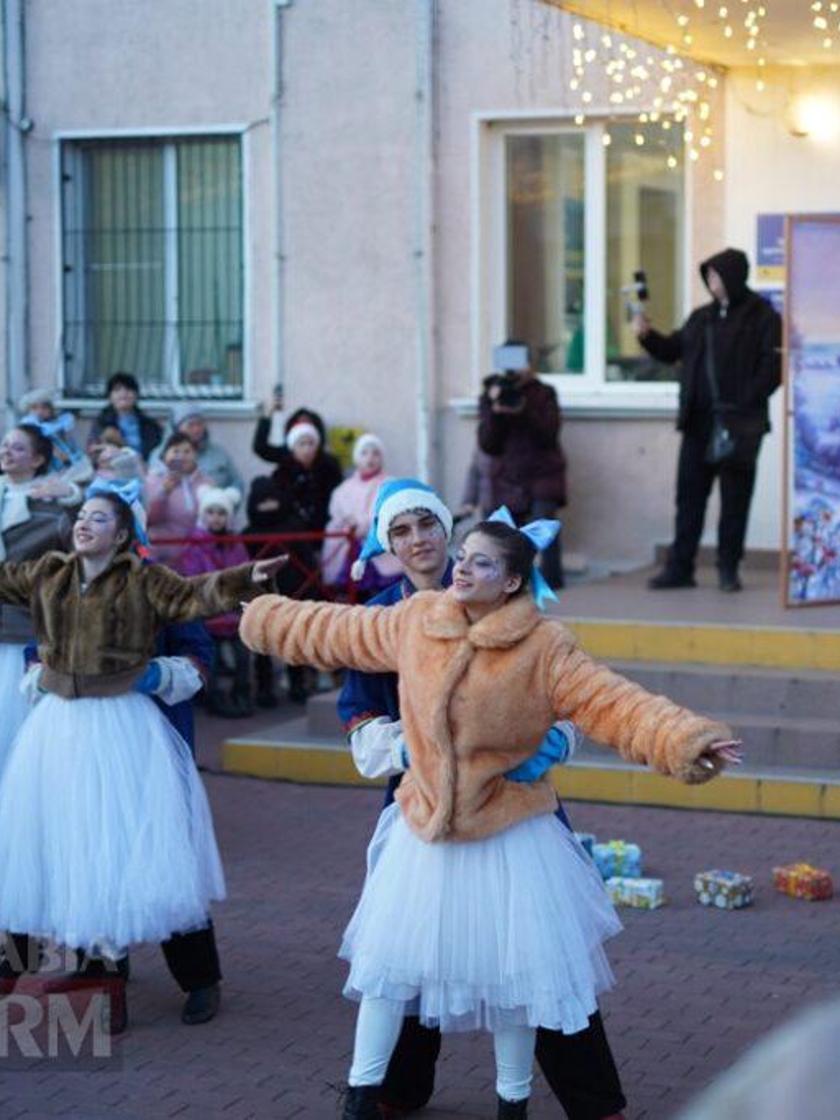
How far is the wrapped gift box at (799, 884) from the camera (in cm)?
863.3
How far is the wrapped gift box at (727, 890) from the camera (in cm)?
850.0
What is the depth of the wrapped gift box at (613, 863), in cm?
890.6
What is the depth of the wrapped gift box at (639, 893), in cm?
851.6
